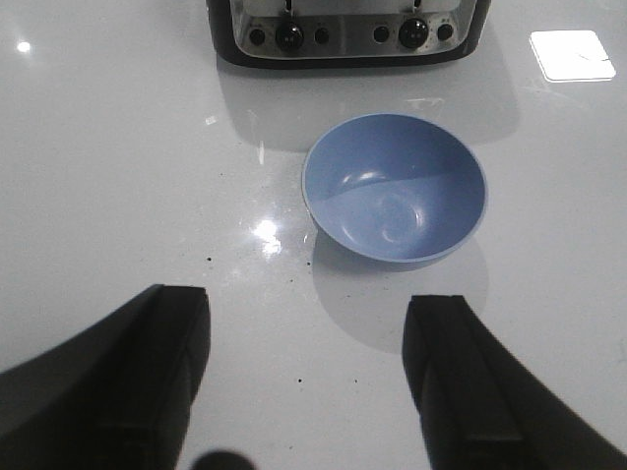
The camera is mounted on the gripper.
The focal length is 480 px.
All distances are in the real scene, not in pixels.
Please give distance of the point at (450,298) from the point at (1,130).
about 47.3 cm

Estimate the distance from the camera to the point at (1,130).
about 44.4 cm

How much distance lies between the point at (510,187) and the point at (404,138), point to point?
about 10.5 cm

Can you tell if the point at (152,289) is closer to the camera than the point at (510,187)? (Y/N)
Y

